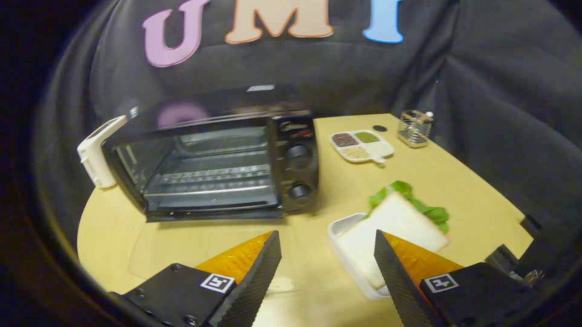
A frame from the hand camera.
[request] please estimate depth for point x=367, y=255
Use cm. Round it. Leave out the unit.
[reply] 19
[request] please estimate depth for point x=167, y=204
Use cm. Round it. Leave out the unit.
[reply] 31
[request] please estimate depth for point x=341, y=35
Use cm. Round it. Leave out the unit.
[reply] 53
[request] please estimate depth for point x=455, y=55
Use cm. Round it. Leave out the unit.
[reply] 53
